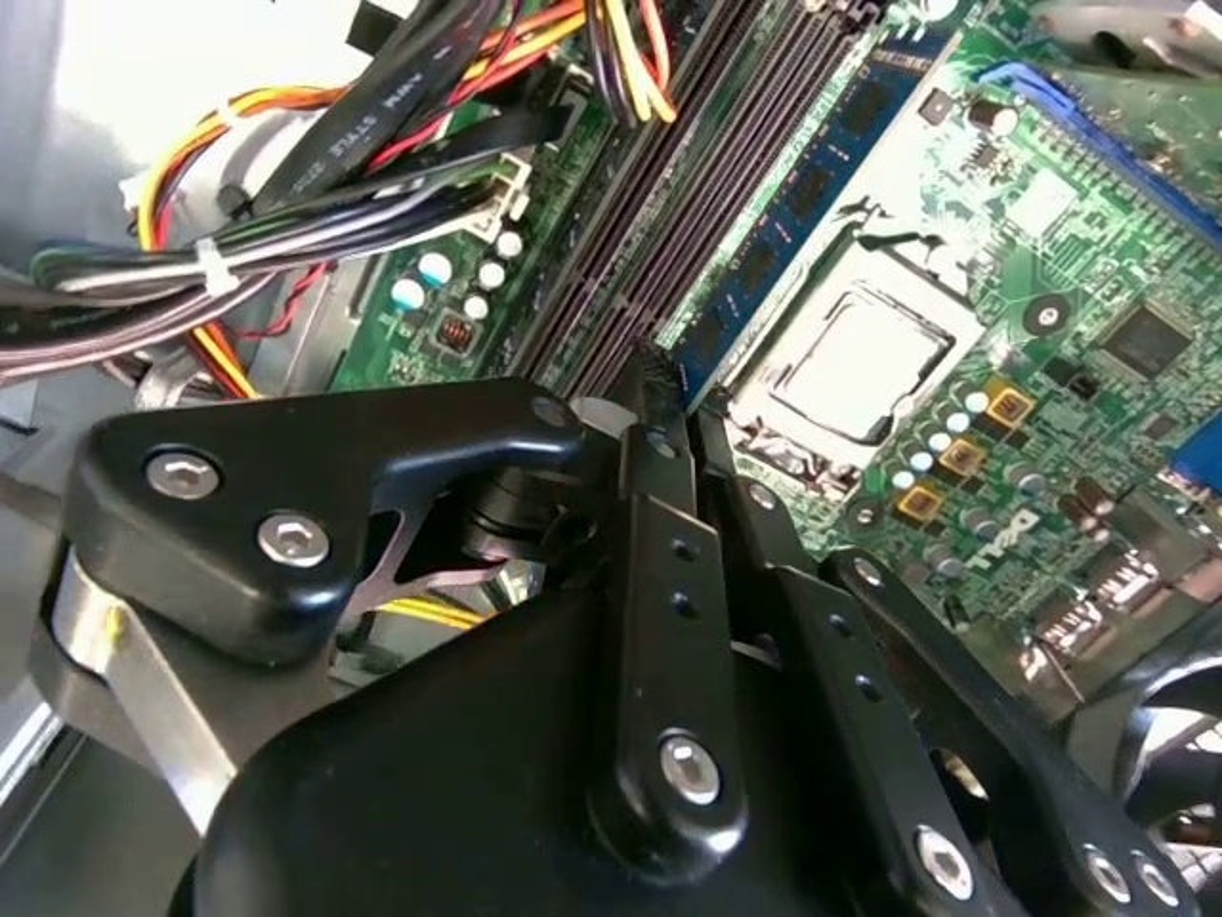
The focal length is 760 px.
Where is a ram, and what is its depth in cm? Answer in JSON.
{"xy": [795, 230], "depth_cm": 14.8}
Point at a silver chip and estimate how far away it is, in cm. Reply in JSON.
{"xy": [871, 365], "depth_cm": 19.8}
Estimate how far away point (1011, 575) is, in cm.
24.6
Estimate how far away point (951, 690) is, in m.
0.099
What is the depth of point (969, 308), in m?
0.192
